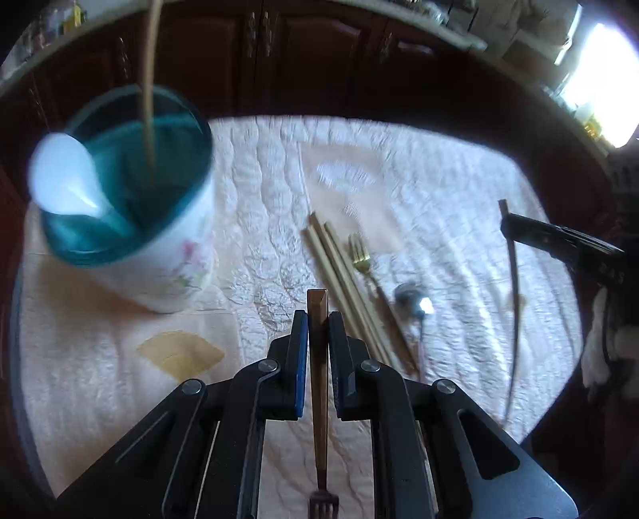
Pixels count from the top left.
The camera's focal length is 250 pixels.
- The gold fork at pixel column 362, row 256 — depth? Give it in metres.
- 0.238 m.
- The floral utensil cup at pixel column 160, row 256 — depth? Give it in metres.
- 0.102 m.
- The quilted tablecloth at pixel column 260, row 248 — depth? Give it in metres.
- 0.222 m.
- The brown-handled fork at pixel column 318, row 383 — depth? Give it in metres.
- 0.110 m.
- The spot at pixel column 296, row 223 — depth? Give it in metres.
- 0.240 m.
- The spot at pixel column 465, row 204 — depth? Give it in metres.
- 0.309 m.
